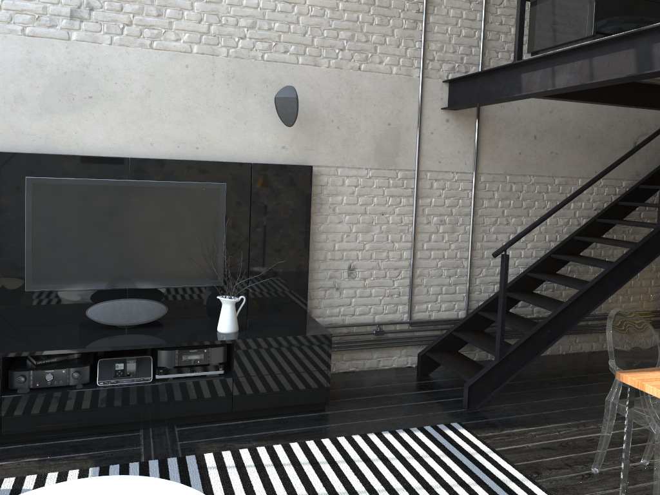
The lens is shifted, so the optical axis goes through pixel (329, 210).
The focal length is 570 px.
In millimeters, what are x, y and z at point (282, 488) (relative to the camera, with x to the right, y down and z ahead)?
(-249, 1462, 3002)

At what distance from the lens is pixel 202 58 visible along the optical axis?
13.9ft

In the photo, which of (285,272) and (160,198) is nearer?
(160,198)

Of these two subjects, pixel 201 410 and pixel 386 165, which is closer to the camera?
pixel 201 410

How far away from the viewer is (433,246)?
499cm

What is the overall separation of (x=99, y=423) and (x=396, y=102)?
323cm

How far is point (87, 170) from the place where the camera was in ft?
12.9

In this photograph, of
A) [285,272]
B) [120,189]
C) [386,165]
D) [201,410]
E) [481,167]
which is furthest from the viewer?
[481,167]

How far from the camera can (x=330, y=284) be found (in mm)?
4702

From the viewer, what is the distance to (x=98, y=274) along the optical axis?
13.0 feet

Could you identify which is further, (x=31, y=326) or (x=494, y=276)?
(x=494, y=276)

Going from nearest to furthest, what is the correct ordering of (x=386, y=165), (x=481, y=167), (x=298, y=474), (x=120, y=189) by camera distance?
1. (x=298, y=474)
2. (x=120, y=189)
3. (x=386, y=165)
4. (x=481, y=167)

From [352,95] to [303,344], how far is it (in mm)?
2026

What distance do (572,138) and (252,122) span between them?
3.05 metres

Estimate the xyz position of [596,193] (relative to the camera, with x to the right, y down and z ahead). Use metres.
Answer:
(2.59, -0.17, 5.55)

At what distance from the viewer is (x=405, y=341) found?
4937 mm

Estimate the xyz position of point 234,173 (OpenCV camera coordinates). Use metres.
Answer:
(-0.72, -0.28, 4.28)

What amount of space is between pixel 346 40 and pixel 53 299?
115 inches

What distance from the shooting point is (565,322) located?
4383 mm

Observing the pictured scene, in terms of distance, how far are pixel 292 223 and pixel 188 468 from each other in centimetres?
192

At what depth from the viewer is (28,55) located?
385 cm

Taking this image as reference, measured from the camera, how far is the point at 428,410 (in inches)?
162

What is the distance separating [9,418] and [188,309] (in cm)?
131
